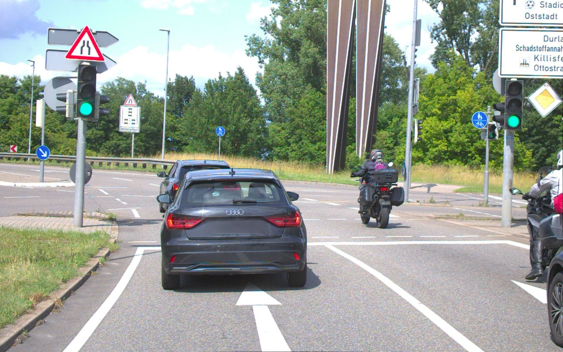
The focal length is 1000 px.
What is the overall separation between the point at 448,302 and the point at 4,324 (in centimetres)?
474

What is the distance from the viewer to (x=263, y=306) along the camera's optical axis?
416 inches

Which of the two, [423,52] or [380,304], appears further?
[423,52]

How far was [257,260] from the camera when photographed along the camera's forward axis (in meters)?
11.1

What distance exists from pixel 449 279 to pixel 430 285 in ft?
2.45

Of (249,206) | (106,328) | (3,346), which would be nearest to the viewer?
(3,346)

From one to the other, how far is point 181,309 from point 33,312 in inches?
64.8

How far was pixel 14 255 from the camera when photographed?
13924 mm

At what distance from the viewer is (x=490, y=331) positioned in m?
9.06

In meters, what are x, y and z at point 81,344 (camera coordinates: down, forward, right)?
(1.42, 8.35, -1.65)

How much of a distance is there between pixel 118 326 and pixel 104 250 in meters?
6.36

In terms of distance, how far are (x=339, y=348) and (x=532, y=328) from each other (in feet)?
6.92

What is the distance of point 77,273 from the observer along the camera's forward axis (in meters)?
12.4

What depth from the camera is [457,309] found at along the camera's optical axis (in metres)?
10.2

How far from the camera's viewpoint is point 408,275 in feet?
43.2

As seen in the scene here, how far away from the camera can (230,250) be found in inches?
436

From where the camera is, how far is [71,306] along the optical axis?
10.6m

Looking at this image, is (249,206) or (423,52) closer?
(249,206)

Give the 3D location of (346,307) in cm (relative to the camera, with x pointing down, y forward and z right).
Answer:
(140, 1044, 69)

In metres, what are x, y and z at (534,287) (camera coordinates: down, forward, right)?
(1.37, 12.07, 3.07)

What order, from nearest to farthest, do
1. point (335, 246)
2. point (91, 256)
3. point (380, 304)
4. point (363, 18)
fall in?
point (380, 304), point (91, 256), point (335, 246), point (363, 18)

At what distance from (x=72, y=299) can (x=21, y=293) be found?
26.9 inches
